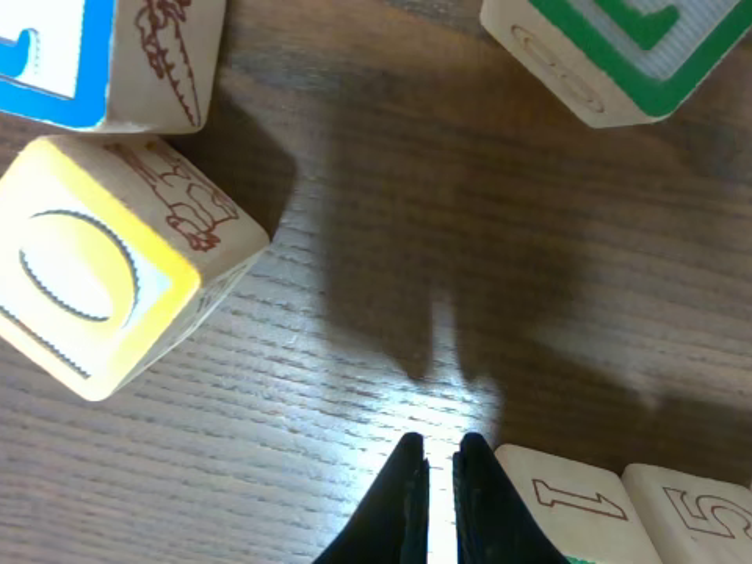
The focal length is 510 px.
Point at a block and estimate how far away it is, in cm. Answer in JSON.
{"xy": [107, 248], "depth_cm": 7.2}
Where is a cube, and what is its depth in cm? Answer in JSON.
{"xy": [622, 55], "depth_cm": 6.4}
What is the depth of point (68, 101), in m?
0.067
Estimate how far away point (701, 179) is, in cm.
9.8
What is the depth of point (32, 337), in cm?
7.6
